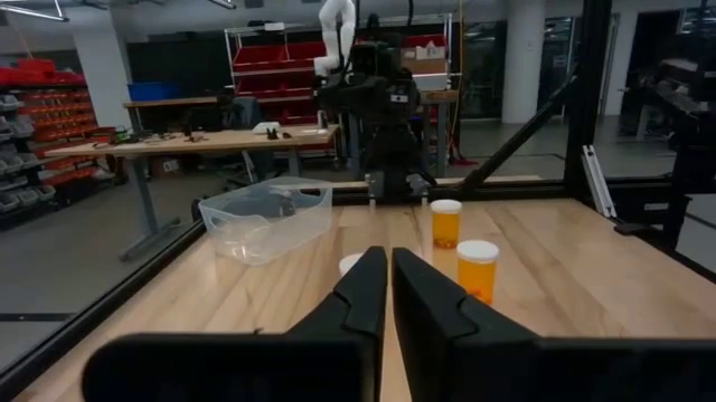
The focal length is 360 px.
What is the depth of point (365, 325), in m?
0.06
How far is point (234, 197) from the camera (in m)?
0.65
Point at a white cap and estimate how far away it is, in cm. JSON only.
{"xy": [476, 250], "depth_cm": 40.5}
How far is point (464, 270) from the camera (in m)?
0.40
